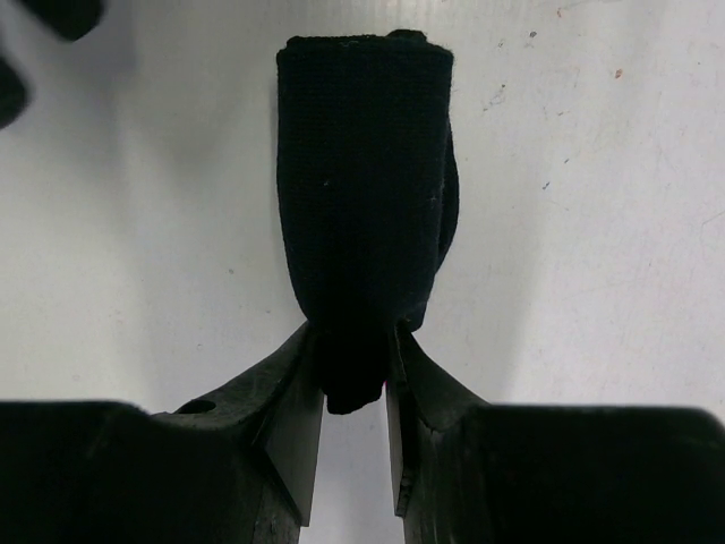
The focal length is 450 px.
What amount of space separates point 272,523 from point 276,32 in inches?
4.73

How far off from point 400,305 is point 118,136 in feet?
0.32

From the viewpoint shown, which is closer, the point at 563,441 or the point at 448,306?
the point at 563,441

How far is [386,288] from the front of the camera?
0.377 feet

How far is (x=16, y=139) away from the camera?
5.01 inches

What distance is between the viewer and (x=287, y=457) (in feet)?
0.28

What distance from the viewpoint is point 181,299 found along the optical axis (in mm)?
151

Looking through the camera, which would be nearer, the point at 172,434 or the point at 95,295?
the point at 172,434

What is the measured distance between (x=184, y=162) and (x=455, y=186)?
3.27 inches

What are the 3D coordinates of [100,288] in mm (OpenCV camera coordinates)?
(-90, 6, 147)

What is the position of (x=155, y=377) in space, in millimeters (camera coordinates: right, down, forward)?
(-79, 39, 161)

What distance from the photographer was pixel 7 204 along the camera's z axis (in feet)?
0.44

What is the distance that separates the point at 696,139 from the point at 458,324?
10.2cm

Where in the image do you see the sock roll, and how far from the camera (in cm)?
[363, 181], 10.3 cm

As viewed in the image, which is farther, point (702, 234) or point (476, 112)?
point (702, 234)

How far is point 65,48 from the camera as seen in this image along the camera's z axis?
0.12 m

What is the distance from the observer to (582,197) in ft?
0.50

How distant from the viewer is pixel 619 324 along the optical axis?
173 millimetres
